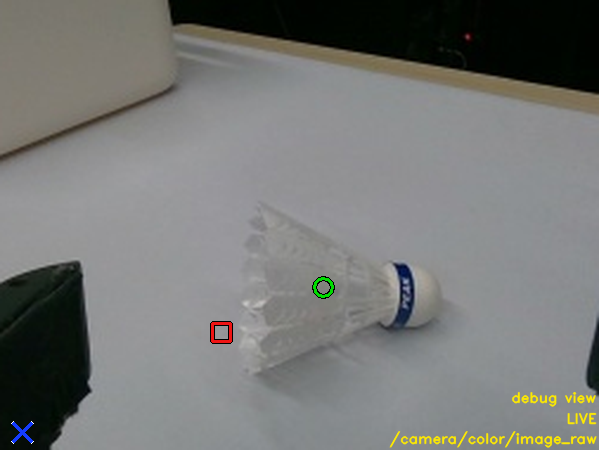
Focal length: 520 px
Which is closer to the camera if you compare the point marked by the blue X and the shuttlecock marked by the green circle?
the point marked by the blue X
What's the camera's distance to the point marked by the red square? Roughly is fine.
21 cm
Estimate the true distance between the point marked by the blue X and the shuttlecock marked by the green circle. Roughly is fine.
13 cm
